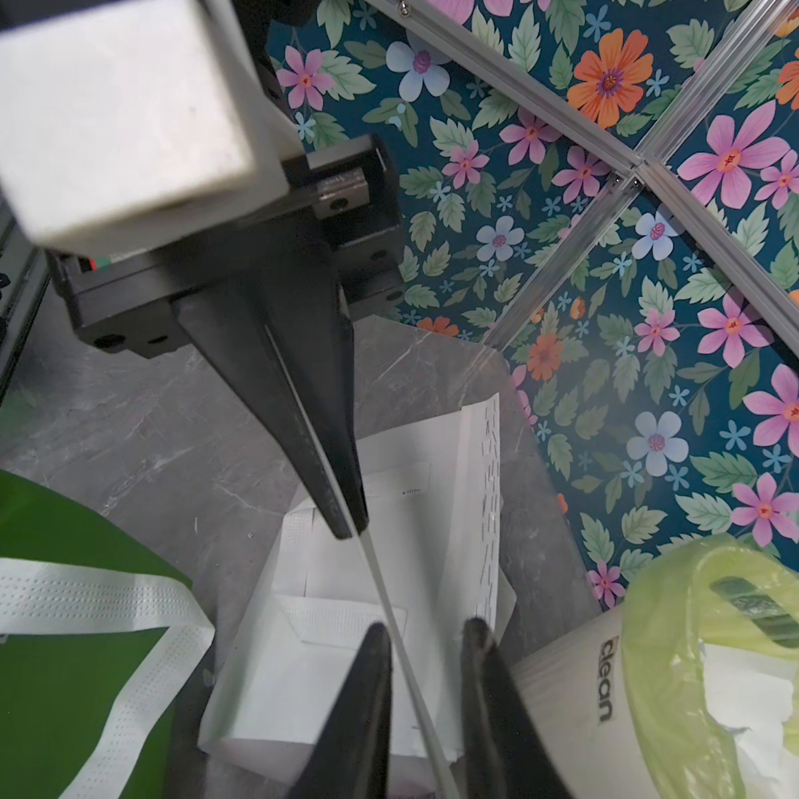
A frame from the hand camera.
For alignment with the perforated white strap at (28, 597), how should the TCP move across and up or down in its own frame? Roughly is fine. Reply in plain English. Go 154 mm to the left and 59 mm down.
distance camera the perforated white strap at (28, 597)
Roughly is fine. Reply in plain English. I'd say 176 mm.
